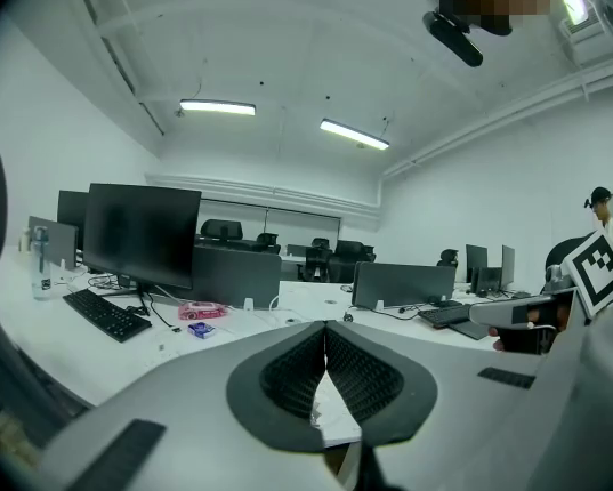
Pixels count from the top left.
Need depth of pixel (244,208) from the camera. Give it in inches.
~147.9 in.

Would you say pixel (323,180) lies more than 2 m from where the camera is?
Yes.

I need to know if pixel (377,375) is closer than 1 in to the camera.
No.

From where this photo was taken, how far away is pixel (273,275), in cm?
~74.2 cm.

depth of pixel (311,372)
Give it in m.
~0.090 m.

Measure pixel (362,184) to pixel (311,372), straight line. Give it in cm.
~409.4 cm.

